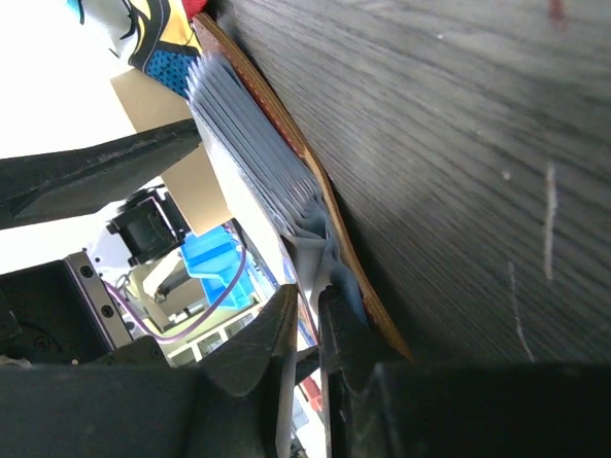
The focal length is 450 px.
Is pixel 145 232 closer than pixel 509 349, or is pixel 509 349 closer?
pixel 509 349

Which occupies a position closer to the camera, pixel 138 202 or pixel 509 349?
pixel 509 349

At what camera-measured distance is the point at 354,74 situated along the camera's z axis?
77mm

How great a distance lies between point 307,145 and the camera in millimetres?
122

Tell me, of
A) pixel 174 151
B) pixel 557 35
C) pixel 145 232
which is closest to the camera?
pixel 557 35

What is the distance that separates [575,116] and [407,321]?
0.088 meters

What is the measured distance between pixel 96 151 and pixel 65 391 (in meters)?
0.140

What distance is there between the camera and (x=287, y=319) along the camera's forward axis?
0.369 feet

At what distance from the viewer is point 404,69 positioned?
62mm

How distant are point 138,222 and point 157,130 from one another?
1.417 ft

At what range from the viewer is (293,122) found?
0.124 metres

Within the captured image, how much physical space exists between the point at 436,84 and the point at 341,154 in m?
0.047

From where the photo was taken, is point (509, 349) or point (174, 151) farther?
point (174, 151)

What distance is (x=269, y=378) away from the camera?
0.252ft

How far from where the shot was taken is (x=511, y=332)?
71mm

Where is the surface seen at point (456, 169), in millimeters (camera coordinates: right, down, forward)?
(21, -8, 62)

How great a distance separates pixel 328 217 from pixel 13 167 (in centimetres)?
10.7

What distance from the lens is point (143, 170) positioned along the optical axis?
17.6 centimetres

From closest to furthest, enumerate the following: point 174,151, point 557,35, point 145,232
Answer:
point 557,35 < point 174,151 < point 145,232

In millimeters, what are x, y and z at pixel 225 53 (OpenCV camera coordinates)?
(-24, -53, 136)

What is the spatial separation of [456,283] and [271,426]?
4.2 cm

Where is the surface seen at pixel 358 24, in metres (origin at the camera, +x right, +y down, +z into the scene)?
(0.008, -0.031, 0.068)

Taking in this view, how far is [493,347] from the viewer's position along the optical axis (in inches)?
3.11
